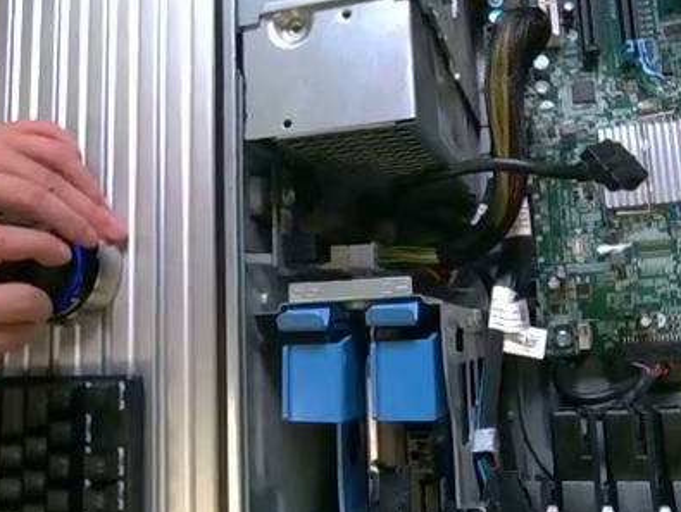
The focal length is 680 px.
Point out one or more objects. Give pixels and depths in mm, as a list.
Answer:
- keyboard (40, 480): 415 mm
- control knob (76, 278): 427 mm

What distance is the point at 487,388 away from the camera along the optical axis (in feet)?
0.916

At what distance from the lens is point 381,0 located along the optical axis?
9.11 inches

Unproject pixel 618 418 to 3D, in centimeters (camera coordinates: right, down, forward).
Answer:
(10.9, 6.4, 25.9)

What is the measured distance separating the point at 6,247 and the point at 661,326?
1.130 ft

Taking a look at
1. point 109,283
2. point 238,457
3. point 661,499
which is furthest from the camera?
point 109,283

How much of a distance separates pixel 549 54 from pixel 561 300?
0.437 feet

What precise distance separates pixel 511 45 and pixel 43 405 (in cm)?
33.7

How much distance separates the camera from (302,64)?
0.239 meters

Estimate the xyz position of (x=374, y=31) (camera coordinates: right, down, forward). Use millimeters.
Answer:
(12, -77, 231)

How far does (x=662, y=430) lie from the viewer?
0.830 feet

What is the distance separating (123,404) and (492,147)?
27.2 cm

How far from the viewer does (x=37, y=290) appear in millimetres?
378

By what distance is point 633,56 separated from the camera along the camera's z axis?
0.333 meters

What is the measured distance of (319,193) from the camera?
280 millimetres

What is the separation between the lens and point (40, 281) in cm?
41.2

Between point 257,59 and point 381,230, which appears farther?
point 381,230

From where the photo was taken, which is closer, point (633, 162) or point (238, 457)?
point (238, 457)
